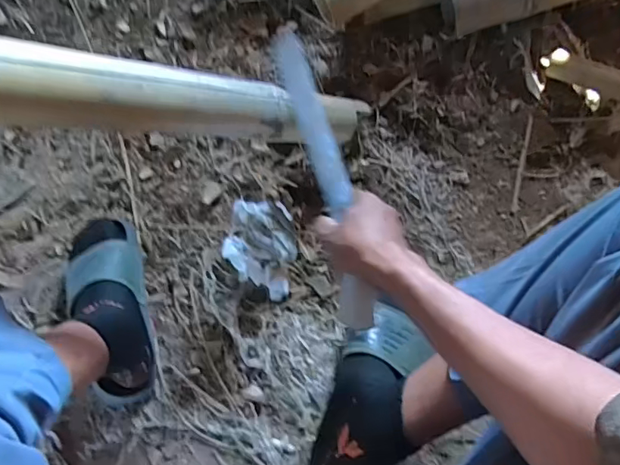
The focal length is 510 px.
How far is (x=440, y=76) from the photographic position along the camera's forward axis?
2.723 ft

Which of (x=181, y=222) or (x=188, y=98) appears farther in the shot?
(x=181, y=222)

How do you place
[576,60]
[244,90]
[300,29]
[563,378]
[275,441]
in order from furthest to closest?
1. [300,29]
2. [576,60]
3. [275,441]
4. [244,90]
5. [563,378]

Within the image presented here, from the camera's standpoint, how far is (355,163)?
0.788 meters

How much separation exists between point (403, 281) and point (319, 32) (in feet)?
1.963

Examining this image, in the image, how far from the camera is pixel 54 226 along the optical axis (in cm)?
85.8

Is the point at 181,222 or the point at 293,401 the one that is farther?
the point at 181,222

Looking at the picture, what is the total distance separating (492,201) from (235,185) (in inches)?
15.71

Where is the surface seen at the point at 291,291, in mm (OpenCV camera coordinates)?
(-27, 88, 753)

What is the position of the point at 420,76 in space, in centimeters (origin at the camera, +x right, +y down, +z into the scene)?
(18.2, -25.6, 82.8)

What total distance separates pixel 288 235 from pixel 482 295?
1.072 feet

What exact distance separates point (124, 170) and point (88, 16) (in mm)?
338

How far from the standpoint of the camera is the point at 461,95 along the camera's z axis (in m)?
0.819

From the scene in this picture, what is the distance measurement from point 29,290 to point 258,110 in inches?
20.40

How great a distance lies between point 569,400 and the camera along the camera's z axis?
0.322m

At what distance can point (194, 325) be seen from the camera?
775 millimetres

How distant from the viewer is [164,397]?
0.745 meters

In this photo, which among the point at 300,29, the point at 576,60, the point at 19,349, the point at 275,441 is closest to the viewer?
the point at 19,349

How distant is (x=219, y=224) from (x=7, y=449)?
0.515m

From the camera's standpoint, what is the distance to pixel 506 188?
0.763m

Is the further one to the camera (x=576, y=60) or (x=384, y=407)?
(x=576, y=60)

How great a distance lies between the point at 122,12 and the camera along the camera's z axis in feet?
3.201

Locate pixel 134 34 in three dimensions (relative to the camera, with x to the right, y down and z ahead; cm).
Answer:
(-32.5, -36.7, 94.8)
